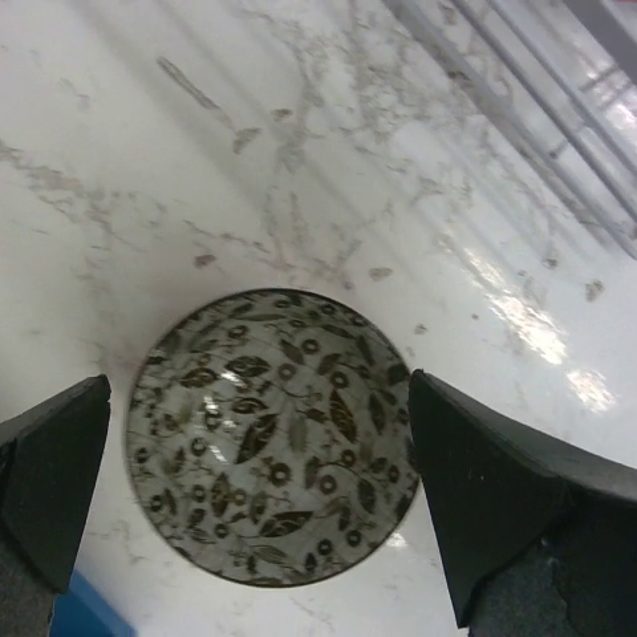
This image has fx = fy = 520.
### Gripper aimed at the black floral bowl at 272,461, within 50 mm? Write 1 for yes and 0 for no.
0

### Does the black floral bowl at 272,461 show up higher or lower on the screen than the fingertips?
lower

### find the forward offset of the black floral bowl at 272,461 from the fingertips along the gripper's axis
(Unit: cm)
about 2.5 cm

